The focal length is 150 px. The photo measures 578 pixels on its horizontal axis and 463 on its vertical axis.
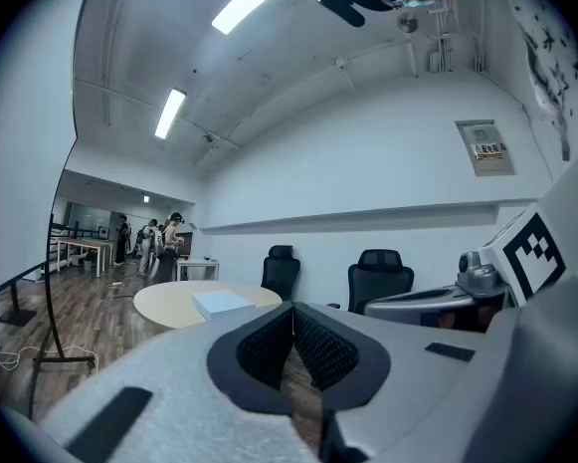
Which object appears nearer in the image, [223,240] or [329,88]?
[329,88]

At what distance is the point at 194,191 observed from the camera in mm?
3528

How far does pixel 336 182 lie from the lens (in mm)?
1428

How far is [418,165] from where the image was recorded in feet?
3.18

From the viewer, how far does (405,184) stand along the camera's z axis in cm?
103.4

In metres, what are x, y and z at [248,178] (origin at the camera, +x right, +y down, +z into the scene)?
(-0.684, -0.882, 2.394)

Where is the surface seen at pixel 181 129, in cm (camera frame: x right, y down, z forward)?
(-212.7, -198.5, 224.5)

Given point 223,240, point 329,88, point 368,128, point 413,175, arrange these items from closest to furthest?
point 413,175 → point 368,128 → point 329,88 → point 223,240

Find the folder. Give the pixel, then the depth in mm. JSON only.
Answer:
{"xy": [223, 304], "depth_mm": 709}

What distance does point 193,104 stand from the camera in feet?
5.72

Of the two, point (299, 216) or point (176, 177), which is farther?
point (176, 177)

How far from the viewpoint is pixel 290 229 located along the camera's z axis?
1870 millimetres

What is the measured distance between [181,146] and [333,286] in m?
4.25

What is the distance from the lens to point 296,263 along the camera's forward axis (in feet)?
5.39

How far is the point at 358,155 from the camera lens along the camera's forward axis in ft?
4.30

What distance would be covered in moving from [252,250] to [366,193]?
1.76 meters

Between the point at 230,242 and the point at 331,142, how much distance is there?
7.617 feet

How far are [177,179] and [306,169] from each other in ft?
11.21
